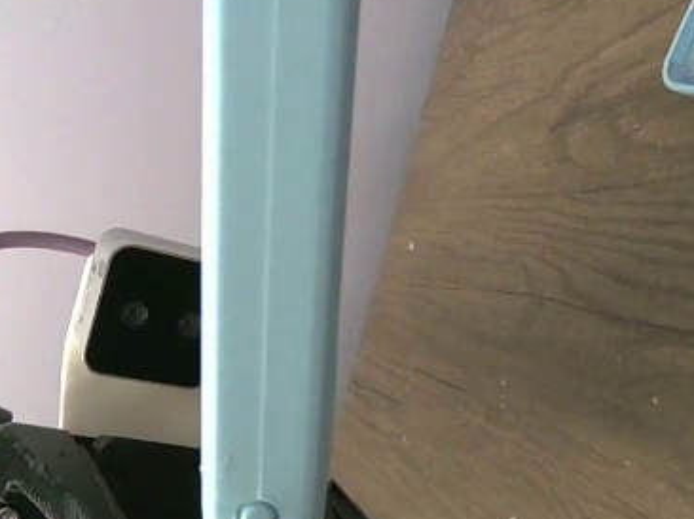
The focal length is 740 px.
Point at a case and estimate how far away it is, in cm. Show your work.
Location: (273, 237)
Opposite edges: (202, 349), (337, 350)
Apparent span = √((337 - 202)² + (350 - 349)²) = 135 px
Actual span ≈ 1.2 cm
Depth = focal length × actual span / apparent span = 740 × 1.2 / 135 = 6.6 cm
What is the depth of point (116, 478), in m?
0.22
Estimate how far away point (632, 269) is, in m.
0.34
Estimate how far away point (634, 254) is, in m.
0.34
